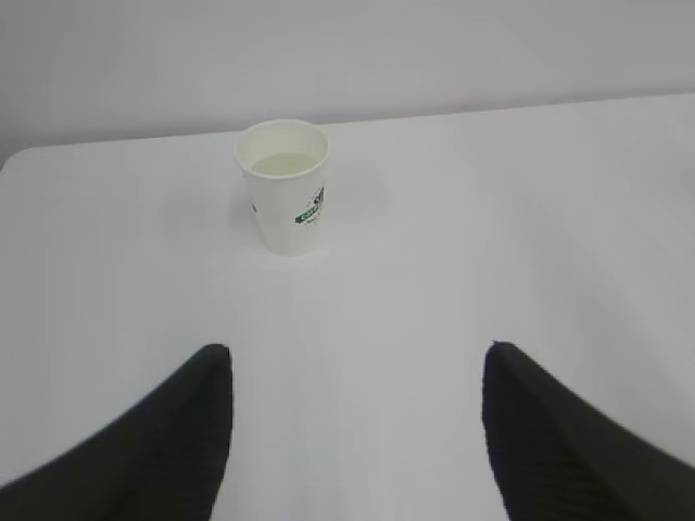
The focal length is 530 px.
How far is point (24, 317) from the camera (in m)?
0.476
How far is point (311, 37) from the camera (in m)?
0.628
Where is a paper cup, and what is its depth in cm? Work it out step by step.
Position in the image: (280, 154)
Edges: (281, 121), (281, 253)
Apparent size = 253 − 121 = 132 px
Actual size ≈ 12.5 cm
Depth = focal length × actual size ÷ apparent size = 530 × 12.5 ÷ 132 = 50.2 cm
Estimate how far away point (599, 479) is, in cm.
7.0
